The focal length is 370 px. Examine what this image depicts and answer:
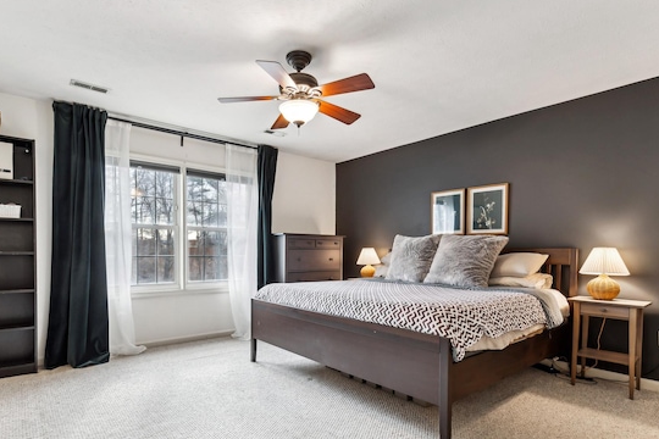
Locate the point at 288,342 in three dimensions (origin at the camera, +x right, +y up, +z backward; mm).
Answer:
(-352, -1038, -3095)

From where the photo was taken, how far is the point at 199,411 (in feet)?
7.69

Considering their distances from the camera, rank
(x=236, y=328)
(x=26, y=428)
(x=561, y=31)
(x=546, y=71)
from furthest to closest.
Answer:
(x=236, y=328) → (x=546, y=71) → (x=561, y=31) → (x=26, y=428)

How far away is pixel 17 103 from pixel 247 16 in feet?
8.35

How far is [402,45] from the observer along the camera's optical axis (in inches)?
99.3

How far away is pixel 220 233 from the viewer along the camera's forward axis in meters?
4.54

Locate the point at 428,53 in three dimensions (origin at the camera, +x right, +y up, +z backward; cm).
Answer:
(67, 113, -263)

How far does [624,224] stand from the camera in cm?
321

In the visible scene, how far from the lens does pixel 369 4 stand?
6.86ft

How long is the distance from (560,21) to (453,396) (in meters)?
2.23

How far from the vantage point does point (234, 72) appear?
2819 millimetres

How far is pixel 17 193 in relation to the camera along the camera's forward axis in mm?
3148

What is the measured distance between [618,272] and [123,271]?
4279mm

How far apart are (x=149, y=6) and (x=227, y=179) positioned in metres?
2.54

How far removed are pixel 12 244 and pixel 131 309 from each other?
1.17 m

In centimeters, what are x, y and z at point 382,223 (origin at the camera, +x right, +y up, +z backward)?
(70, -6, -506)

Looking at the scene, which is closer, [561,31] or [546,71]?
[561,31]

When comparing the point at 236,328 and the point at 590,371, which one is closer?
the point at 590,371

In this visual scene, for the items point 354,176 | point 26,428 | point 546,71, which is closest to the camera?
point 26,428

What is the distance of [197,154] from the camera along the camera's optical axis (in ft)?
14.2

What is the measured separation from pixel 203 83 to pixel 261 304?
1995 mm

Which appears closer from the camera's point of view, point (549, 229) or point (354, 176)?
point (549, 229)

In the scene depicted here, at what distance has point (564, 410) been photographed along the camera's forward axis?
2555mm
